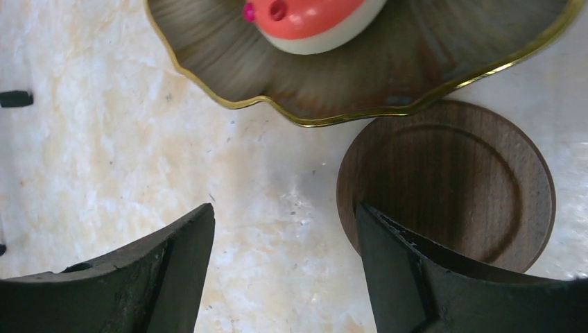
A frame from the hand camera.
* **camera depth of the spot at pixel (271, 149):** 183 mm
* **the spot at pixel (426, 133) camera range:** 136 mm
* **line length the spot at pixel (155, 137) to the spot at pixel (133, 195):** 62 mm
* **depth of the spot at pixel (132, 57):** 245 mm
